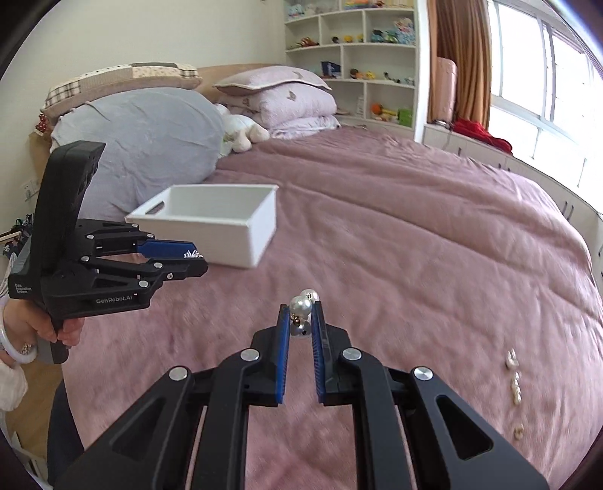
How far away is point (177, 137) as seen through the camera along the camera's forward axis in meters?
0.546

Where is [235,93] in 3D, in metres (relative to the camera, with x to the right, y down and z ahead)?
(-0.363, -0.869, 1.030)

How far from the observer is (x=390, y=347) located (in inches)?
10.32

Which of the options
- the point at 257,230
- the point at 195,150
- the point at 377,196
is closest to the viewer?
the point at 257,230

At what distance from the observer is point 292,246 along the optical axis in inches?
17.87

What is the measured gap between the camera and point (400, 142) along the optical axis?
114.2 cm

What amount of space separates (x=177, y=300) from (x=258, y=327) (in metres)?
0.150

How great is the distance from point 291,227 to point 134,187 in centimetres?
45.3

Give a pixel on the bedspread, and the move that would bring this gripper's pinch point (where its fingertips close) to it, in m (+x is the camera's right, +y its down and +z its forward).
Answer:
[415,234], offset (0.239, -0.071, 0.317)

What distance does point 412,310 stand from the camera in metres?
0.305

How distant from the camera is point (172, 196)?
1.724ft

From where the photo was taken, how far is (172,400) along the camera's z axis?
4.7 centimetres

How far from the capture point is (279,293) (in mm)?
346

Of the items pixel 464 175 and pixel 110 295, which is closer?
pixel 110 295

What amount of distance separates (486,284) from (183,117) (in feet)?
2.830

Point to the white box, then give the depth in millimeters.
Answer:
(211, 226), 359 millimeters

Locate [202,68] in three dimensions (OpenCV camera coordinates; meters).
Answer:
(-0.647, -1.195, 1.066)

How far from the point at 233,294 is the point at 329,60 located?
1.899 metres

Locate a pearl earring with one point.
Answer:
[302,305]

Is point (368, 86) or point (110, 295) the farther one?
point (368, 86)
